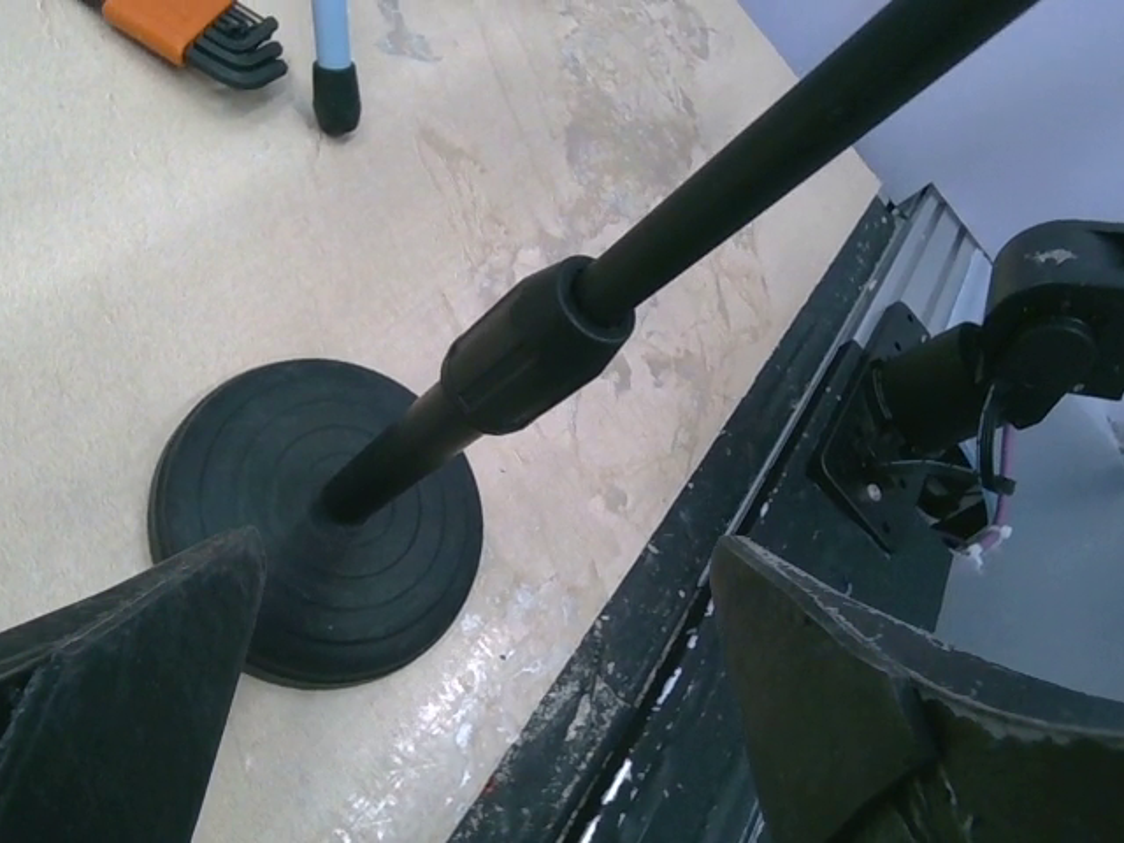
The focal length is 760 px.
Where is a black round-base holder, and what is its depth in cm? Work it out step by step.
Pixel: (366, 580)
Endpoints: (213, 393), (427, 649)
Size in the image = sqrt((427 - 213)**2 + (649 - 393)**2) = 334 px
Physical size ~ 10.5 cm
Distance from the camera = focal length * physical size / size in the image = 760 * 10.5 / 334 = 23.9 cm
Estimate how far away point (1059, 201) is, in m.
0.612
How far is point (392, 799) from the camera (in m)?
0.233
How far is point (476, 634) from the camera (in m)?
0.270
